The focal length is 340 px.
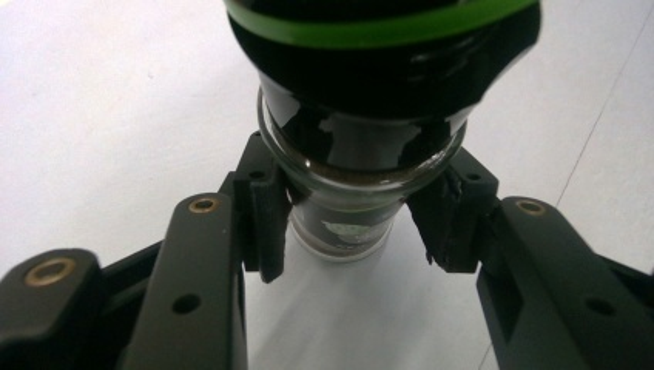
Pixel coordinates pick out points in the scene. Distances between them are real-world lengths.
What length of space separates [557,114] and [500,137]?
0.112 ft

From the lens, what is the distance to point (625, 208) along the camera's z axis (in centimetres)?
14.1

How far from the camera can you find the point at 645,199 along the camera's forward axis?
0.470ft

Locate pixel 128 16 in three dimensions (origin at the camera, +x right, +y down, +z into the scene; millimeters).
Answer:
(-107, -91, 179)

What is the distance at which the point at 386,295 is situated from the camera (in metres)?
0.125

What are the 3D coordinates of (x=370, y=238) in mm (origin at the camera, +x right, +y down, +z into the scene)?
(13, 16, 97)

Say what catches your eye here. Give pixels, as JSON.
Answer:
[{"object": "dark glass jar", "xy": [363, 116]}]

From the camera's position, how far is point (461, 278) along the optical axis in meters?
0.129

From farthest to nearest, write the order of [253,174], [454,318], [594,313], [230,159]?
[230,159] → [454,318] → [253,174] → [594,313]

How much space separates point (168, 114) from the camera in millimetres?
155

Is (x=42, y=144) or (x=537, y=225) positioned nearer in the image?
(x=537, y=225)

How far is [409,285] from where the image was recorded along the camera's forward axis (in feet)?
0.416

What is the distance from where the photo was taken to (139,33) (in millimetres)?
174

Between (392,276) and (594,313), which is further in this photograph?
(392,276)

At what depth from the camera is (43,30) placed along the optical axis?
0.569 feet

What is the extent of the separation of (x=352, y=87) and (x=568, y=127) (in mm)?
164

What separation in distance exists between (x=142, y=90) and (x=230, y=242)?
0.140 metres

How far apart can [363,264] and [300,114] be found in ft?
0.303
